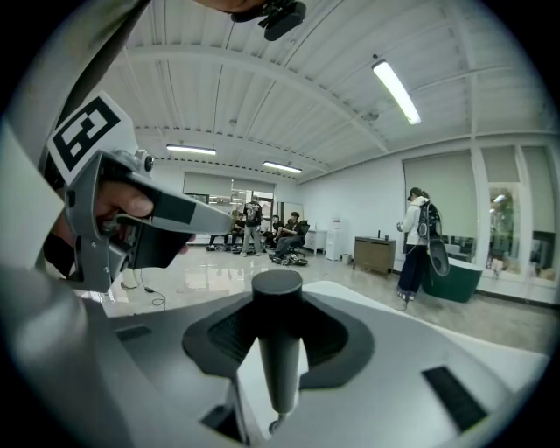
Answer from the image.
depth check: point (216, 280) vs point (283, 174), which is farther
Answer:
point (283, 174)
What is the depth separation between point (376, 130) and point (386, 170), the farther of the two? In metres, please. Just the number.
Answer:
0.59
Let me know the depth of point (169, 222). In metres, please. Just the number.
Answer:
0.10
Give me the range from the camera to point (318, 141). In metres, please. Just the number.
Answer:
2.74
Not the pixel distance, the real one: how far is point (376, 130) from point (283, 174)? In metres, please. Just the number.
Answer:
3.56
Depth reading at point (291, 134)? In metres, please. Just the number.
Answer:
2.56
